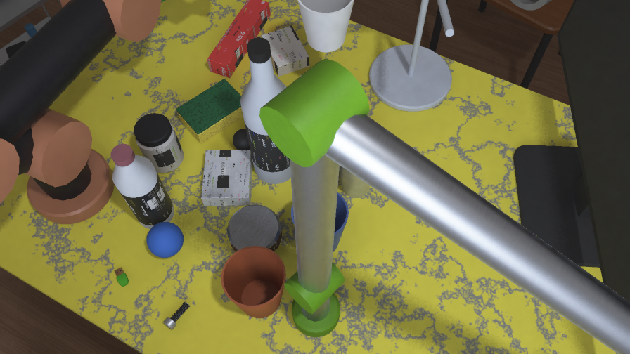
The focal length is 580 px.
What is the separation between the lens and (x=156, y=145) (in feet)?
3.073

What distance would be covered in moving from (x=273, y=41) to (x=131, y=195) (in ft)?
1.428

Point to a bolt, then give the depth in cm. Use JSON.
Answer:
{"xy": [176, 316], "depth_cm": 87.3}

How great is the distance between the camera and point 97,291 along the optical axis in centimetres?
90.8

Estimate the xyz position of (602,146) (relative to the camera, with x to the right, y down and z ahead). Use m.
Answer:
(0.418, -0.045, 0.849)

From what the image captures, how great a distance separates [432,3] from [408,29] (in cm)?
19.0

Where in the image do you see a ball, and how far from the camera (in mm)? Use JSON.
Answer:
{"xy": [241, 140], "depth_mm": 1000}

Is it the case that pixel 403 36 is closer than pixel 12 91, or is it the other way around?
pixel 12 91

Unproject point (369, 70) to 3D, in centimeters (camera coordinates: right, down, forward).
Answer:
(10.4, -20.4, 111.7)

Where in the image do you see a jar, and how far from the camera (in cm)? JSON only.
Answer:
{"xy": [159, 142], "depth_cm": 93.2}

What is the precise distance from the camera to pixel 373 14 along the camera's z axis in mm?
2475

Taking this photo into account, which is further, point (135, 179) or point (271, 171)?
point (271, 171)

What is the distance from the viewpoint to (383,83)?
108.3 cm

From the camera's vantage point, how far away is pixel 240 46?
110.5cm

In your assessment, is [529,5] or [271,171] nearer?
[529,5]

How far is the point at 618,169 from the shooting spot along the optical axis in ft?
2.609

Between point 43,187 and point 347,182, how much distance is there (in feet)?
1.574

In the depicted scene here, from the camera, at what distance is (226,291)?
0.802 m

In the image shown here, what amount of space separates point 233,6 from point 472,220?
0.911 metres

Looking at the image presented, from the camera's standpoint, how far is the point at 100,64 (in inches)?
44.71
